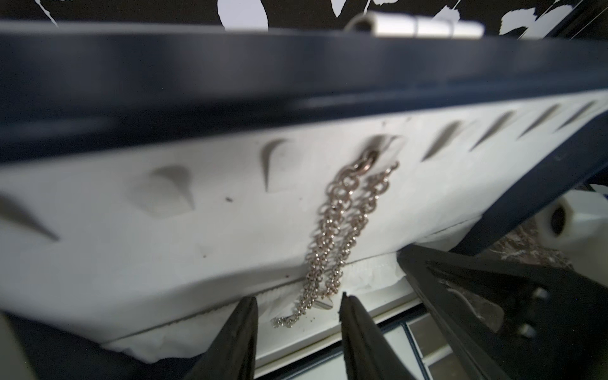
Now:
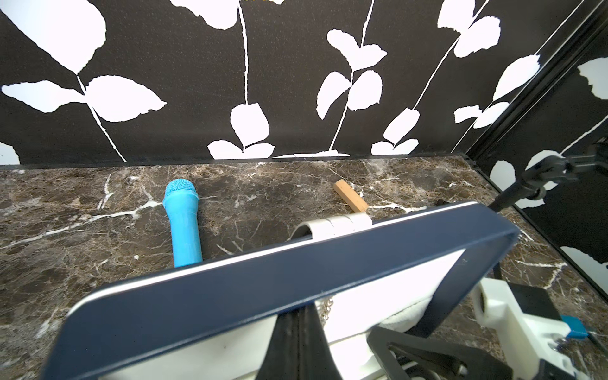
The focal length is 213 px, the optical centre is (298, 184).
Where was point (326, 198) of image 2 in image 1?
hidden
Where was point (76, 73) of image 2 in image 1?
out of view
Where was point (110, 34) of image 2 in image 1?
out of view
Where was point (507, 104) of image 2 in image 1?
[569, 6]
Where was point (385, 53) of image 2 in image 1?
out of view
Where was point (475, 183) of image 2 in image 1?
hidden
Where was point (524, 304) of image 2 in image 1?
moved
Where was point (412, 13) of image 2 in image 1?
out of view
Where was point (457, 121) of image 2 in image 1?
[501, 28]
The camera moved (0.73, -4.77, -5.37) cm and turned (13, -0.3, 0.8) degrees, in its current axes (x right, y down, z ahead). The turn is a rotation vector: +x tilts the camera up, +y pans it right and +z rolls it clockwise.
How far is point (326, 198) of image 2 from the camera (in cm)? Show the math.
Match in image 1: hidden, so can't triangulate
Depth ≈ 41.3 cm
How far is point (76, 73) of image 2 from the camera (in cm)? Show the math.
Match in image 1: out of view, so can't triangulate
Depth ≈ 30.3 cm
